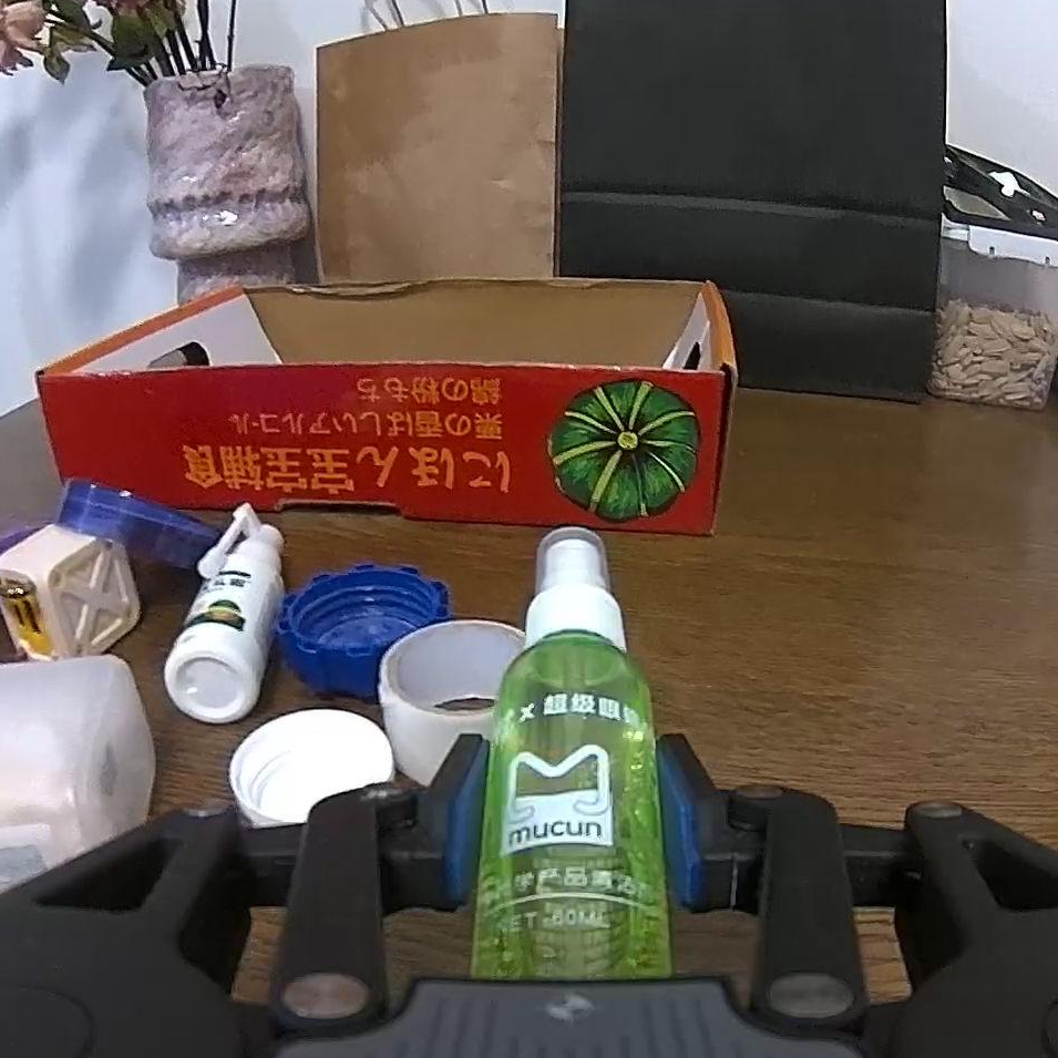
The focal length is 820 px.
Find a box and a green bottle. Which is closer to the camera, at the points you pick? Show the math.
Box: at (511, 402), depth ≈ 31.0 cm
Green bottle: at (572, 872), depth ≈ 10.7 cm
Depths: 10.7 < 31.0
Closer: green bottle
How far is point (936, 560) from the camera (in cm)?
31.5
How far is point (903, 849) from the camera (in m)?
0.09
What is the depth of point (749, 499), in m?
0.37
